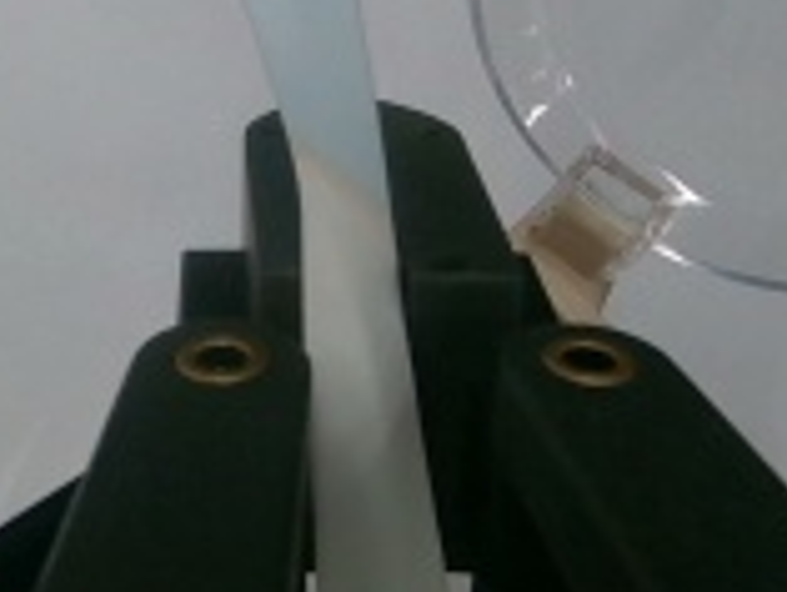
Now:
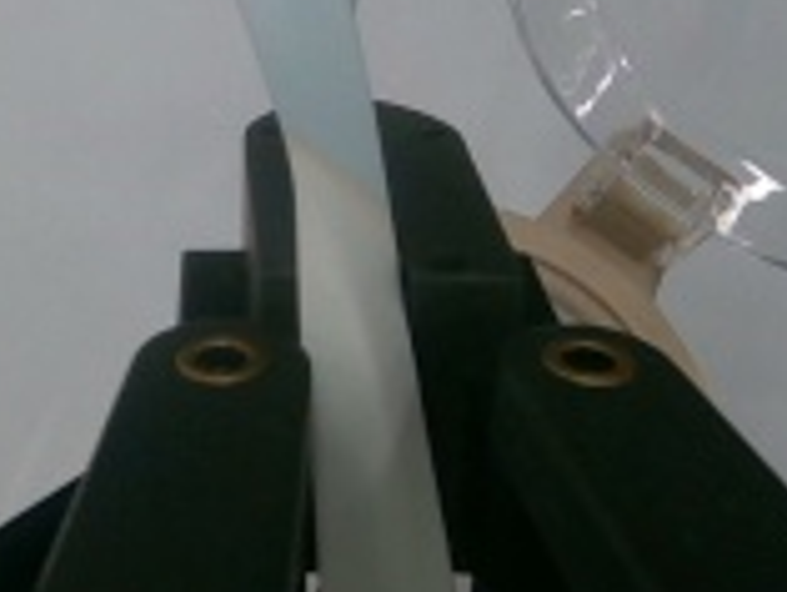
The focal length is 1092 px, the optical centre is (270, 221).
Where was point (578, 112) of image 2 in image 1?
[529, 124]
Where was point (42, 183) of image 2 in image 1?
[38, 215]
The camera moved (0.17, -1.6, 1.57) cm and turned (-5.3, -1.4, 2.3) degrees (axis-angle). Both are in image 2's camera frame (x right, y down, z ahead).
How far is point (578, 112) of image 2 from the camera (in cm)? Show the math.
Same point in image 1: (529, 124)
Lens distortion: small
Without the rotation = (529, 124) rotated by (5.3, 1.4, -2.3) degrees = (555, 9)
Disparity in y = 9 - 112 = -103 px
Pixels from centre = 9 - 221 = -212 px
Depth = (focal length × move down - pixels from centre × move ahead) / disparity = (1092 × (-1.6) - (-212) × 1.57) / (-103) = (-1747.2 - (-332.84)) / (-103) = -1414.36 / (-103) = 13.7 cm
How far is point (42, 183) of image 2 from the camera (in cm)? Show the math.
Same point in image 1: (38, 215)
Lens distortion: small
Without the rotation = (38, 215) rotated by (5.3, 1.4, -2.3) degrees = (63, 123)
Disparity in y = 123 - 183 = -60 px
Pixels from centre = 123 - 221 = -98 px
Depth = (focal length × move down - pixels from centre × move ahead) / disparity = (1092 × (-1.6) - (-98) × 1.57) / (-60) = (-1747.2 - (-153.86)) / (-60) = -1593.34 / (-60) = 26.6 cm
